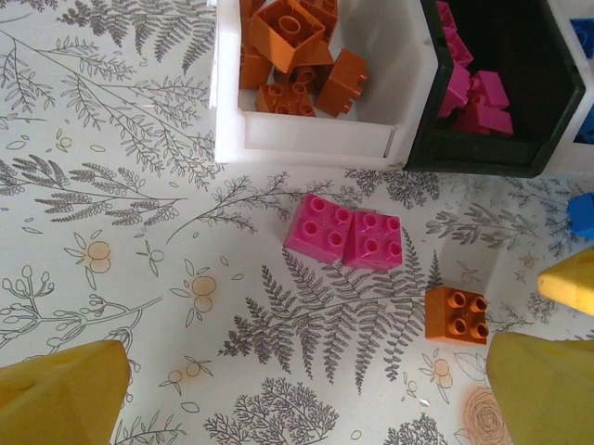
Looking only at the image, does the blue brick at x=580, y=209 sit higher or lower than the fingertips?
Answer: Higher.
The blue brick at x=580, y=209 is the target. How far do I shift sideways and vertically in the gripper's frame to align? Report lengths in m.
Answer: 0.232 right / 0.048 down
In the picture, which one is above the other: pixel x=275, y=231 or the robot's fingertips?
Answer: Pixel x=275, y=231.
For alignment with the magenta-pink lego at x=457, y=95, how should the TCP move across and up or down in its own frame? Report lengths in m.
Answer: 0.114 right / 0.041 up
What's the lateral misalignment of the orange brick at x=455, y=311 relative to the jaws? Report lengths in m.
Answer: 0.093 right
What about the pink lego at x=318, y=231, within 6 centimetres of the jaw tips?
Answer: No.
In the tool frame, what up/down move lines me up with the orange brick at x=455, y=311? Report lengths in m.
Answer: 0.073 down
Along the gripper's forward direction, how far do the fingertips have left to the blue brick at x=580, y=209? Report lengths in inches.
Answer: 8.1
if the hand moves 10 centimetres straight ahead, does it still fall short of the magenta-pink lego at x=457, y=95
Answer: Yes.
